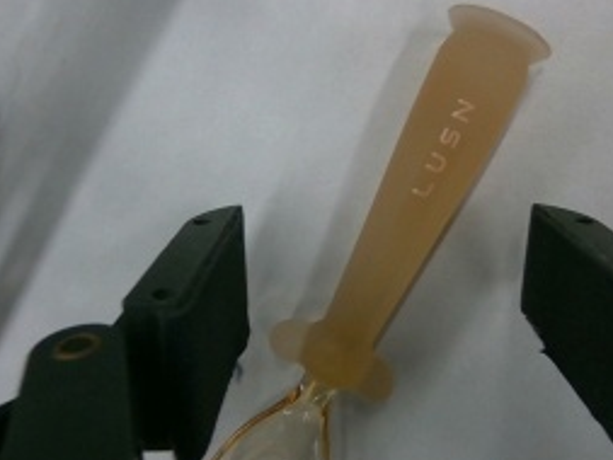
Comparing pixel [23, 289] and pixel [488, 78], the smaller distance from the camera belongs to pixel [488, 78].
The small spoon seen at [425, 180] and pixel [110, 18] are 7.7 cm apart.
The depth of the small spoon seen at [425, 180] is 10.2 cm.
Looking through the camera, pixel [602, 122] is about 10.7 cm away.
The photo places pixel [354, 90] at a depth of 11.2 cm.
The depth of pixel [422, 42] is 11.0 cm.
